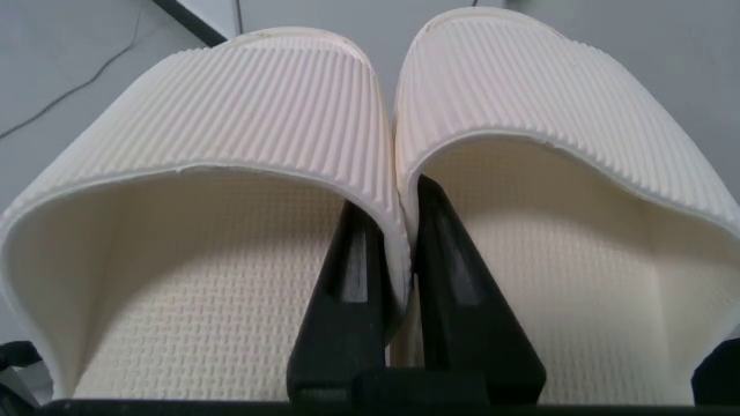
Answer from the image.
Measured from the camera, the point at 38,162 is 0.80 m away.
